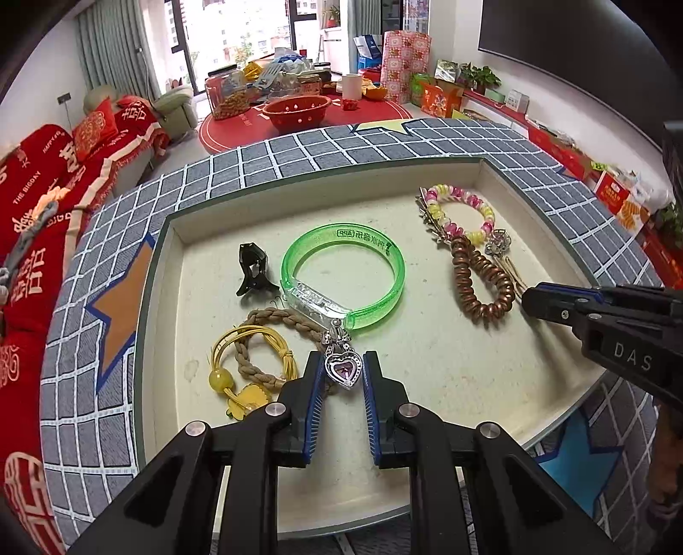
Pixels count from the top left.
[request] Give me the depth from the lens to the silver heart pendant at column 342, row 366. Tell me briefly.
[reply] Depth: 123 millimetres.
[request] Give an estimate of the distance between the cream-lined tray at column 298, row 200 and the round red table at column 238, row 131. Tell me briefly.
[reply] The distance is about 677 millimetres.
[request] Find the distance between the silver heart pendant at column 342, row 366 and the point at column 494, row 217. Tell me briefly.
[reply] I'd say 177 millimetres.
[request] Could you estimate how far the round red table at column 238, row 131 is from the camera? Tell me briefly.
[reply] Maybe 647 millimetres.
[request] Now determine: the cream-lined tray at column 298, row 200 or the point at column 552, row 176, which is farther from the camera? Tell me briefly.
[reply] The point at column 552, row 176 is further away.
